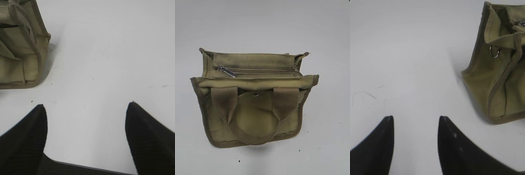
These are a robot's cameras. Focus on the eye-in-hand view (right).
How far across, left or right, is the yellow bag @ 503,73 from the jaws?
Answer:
right by 15.0 centimetres
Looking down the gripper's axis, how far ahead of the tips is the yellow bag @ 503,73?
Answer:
19.1 centimetres
